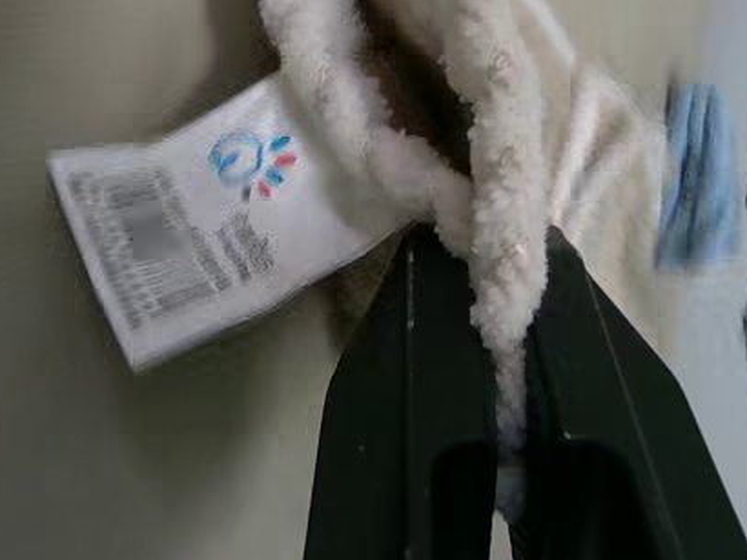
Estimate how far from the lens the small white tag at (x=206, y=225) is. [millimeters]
90 millimeters
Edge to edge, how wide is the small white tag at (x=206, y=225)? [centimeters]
3.2 centimeters
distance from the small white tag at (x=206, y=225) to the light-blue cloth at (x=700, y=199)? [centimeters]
49.5 centimeters
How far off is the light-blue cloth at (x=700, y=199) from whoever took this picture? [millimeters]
520 millimeters
